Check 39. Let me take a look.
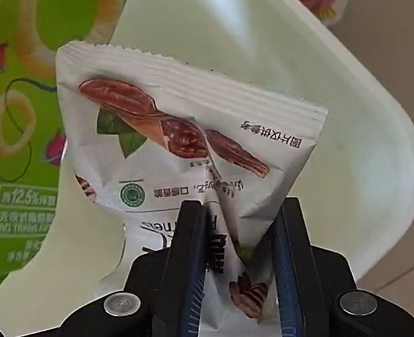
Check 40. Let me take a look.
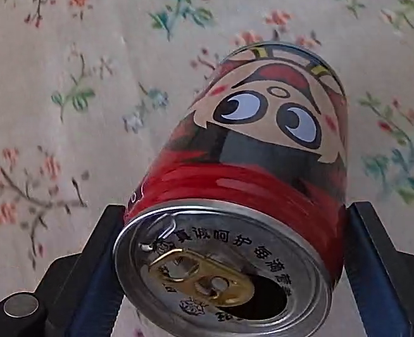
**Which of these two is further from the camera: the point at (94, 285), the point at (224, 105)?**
point at (224, 105)

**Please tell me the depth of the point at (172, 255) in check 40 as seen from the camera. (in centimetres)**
9.6

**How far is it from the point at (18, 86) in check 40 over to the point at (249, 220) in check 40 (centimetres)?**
15.5

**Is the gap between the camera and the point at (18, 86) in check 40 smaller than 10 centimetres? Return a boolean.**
False

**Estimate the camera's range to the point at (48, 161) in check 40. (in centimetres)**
18.0

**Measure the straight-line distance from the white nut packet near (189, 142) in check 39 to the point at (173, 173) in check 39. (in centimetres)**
1.0

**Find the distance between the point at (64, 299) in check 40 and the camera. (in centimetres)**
8.3

